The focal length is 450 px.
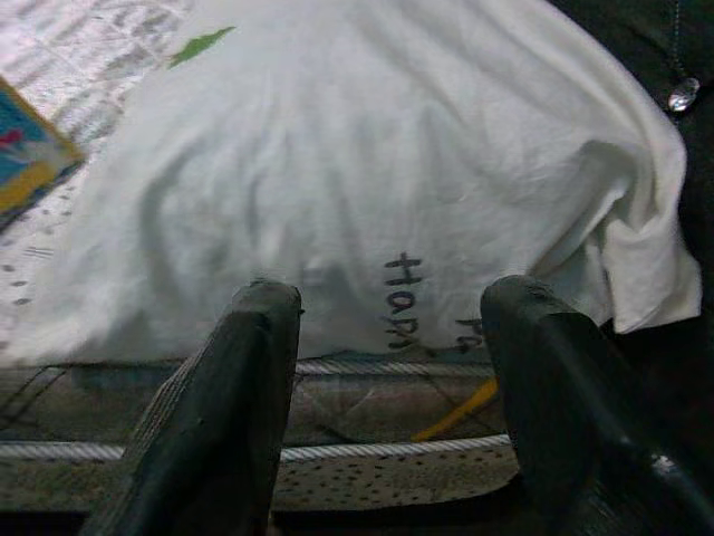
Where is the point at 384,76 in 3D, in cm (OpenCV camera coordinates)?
(1.4, -9.5, 23.1)

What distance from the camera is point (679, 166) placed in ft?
0.677

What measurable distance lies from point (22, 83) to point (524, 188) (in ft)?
1.733

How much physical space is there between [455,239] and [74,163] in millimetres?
360

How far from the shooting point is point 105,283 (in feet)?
0.763

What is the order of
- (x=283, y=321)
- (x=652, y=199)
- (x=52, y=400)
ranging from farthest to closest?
(x=52, y=400) > (x=652, y=199) > (x=283, y=321)

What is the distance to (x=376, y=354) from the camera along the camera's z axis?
0.274m

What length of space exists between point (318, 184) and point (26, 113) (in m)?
0.334

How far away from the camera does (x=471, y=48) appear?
24.8 centimetres

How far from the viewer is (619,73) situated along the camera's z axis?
9.30 inches

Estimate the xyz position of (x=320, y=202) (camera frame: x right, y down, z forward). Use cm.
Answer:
(-1.8, -2.9, 22.1)

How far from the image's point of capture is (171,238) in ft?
0.753

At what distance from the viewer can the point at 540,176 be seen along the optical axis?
208mm

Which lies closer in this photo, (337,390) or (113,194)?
(113,194)

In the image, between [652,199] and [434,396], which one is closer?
[652,199]

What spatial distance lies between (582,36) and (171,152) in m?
0.236

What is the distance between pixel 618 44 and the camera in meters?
0.308

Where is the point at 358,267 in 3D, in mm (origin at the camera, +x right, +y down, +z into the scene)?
(1, 2, 227)

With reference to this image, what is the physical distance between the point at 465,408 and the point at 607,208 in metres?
0.160

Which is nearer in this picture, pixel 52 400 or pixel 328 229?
pixel 328 229

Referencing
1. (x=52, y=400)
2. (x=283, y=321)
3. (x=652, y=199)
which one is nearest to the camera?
(x=283, y=321)

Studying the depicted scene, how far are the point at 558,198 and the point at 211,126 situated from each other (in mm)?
174

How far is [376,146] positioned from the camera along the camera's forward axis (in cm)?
21.8
